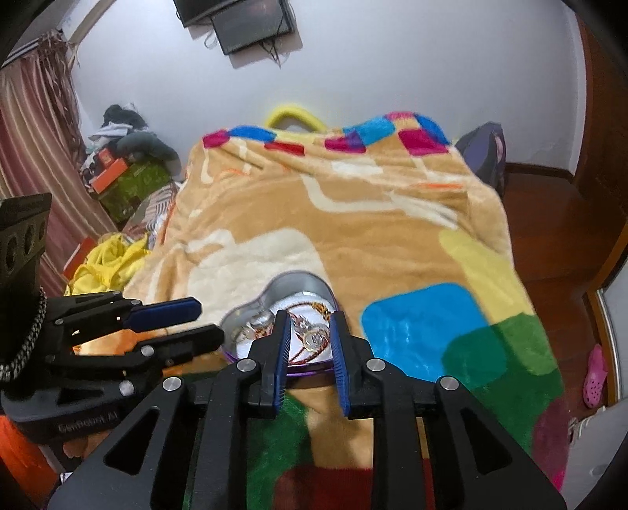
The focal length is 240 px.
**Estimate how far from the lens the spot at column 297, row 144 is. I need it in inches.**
25.2in

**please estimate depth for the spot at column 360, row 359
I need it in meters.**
0.084m

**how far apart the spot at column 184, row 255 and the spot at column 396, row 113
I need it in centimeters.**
65.8cm

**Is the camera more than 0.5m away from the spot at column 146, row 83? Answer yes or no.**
yes

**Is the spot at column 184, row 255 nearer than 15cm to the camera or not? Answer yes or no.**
no

